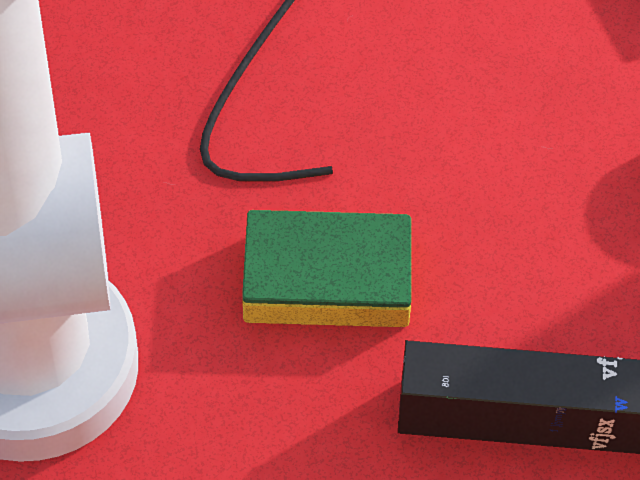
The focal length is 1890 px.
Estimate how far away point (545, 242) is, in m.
1.244
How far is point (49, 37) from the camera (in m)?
1.337
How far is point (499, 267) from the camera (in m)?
1.232
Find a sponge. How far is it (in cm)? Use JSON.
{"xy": [327, 268], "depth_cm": 119.3}
